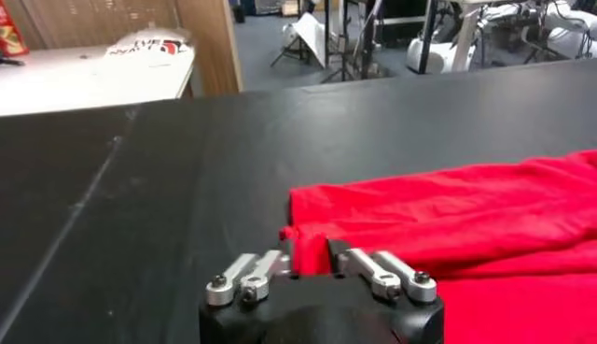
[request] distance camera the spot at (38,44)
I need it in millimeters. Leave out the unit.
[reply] 1117
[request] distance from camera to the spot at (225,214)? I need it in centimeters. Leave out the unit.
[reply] 33.8
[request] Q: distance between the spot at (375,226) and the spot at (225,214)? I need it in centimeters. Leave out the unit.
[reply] 16.1
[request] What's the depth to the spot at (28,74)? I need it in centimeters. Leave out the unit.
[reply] 81.5
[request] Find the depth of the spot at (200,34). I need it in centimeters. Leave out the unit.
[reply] 107.3
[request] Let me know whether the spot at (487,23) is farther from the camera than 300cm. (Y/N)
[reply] N.
